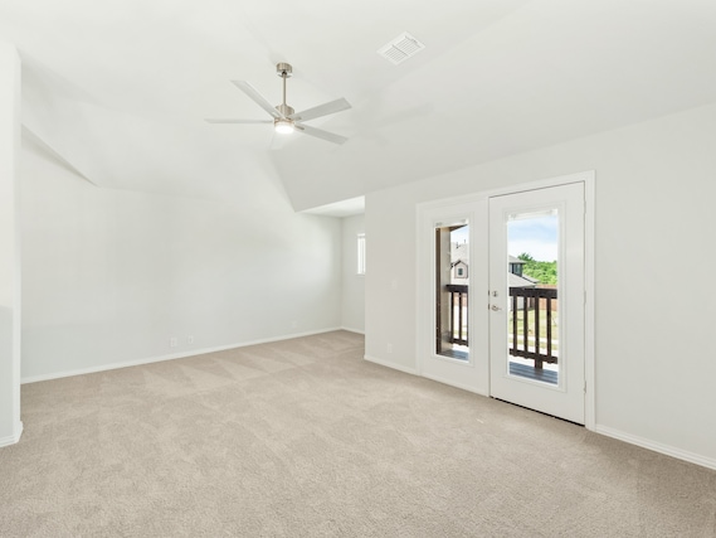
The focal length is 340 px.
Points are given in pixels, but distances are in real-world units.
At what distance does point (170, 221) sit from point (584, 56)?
5.29m

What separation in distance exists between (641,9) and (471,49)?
3.11 ft

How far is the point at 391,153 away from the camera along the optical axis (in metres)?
3.96

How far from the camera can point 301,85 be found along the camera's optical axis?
9.85ft

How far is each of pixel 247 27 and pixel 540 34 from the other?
1949mm

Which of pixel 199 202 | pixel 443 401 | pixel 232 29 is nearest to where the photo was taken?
pixel 232 29

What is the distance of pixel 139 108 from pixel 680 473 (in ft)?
18.2

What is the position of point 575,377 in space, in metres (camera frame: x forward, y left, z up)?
(2.98, -1.92, -0.96)

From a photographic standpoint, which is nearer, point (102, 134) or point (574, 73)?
point (574, 73)

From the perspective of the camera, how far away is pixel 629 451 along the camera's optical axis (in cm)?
255

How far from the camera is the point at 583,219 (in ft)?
9.60

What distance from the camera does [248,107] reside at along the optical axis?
3419mm

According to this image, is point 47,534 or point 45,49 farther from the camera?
point 45,49

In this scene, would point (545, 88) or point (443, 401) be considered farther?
point (443, 401)

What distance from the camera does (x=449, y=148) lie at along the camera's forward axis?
3565 mm

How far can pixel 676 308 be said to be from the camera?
98.0 inches

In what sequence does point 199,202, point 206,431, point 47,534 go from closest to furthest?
point 47,534 < point 206,431 < point 199,202

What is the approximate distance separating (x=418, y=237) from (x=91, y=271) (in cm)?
438

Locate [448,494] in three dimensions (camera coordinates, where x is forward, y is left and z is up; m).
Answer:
(2.05, -0.55, -1.37)

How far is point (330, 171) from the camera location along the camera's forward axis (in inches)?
191

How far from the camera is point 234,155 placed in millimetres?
4780

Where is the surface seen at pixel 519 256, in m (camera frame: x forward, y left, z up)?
(3.35, -1.60, 0.12)

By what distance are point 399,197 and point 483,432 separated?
2918 millimetres
